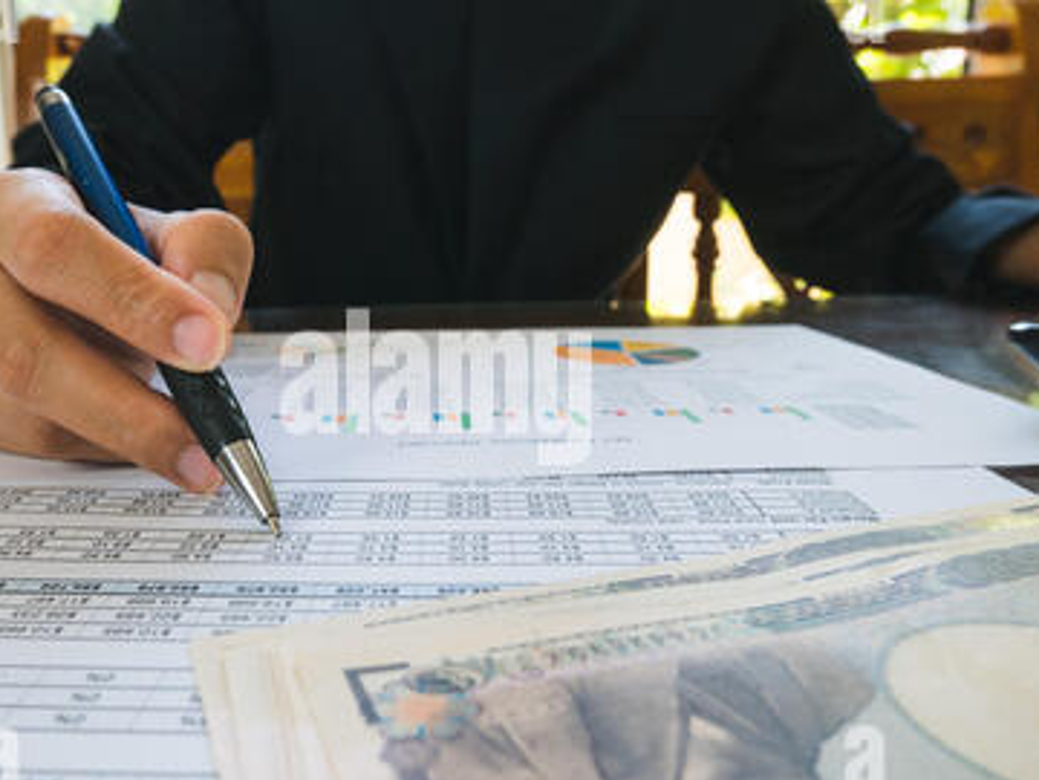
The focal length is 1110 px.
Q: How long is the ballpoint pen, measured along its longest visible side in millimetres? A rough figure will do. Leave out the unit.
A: 130
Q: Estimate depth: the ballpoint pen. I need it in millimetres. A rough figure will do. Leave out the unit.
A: 291
